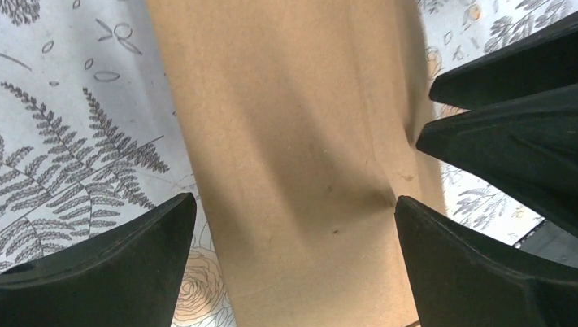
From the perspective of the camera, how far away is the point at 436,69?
209 mm

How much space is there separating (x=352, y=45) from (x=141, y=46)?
94mm

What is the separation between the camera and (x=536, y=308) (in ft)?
0.199

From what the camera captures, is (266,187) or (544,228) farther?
(544,228)

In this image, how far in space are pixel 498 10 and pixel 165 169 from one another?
225 millimetres

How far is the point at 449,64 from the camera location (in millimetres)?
211

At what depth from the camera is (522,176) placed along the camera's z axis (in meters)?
0.130

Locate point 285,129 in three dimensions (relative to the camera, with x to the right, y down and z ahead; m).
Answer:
(-0.001, -0.012, 0.125)

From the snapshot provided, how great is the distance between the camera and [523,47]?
13.6cm

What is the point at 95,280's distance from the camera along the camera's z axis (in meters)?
0.079

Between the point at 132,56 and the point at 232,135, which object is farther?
the point at 132,56

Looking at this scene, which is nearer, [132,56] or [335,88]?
[335,88]

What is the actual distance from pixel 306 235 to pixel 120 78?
0.106 meters

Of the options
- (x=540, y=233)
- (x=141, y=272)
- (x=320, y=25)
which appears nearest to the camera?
(x=141, y=272)

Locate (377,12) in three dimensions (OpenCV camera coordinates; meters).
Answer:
(0.034, -0.058, 0.131)

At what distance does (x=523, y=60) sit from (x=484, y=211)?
0.131 m

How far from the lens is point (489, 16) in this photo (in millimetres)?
216

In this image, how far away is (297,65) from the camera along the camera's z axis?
0.123 m

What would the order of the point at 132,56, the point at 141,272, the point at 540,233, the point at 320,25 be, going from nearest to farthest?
the point at 141,272 → the point at 320,25 → the point at 132,56 → the point at 540,233

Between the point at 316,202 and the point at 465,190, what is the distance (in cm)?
14.4

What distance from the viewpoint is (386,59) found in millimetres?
136

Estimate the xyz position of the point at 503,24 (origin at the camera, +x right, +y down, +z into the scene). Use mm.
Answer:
(141, -91, 220)

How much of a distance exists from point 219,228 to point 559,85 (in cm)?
14.9
